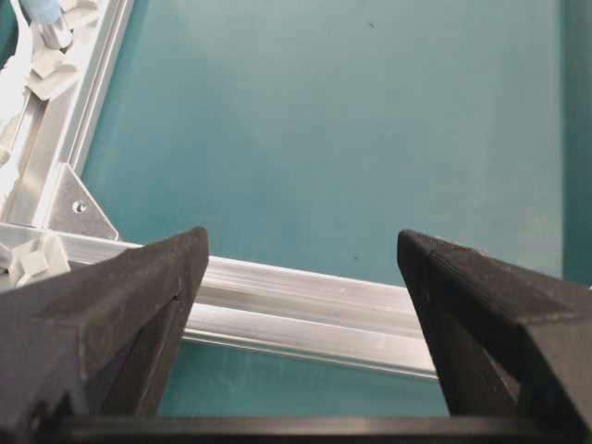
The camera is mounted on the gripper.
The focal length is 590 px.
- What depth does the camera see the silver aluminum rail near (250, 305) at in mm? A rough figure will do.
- ~221mm
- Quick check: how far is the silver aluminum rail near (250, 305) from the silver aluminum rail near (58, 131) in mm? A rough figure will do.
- ~106mm
